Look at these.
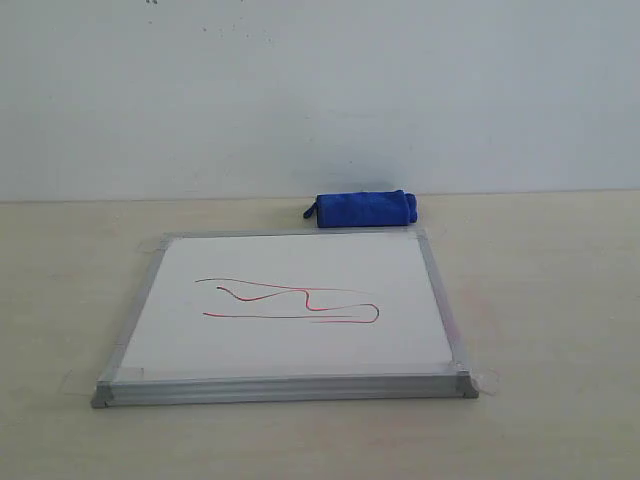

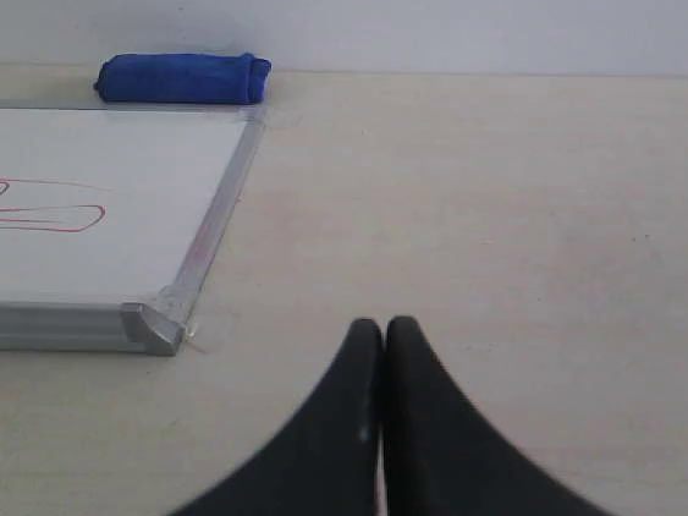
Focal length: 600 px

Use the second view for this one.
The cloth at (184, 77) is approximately 5.0 centimetres in width.
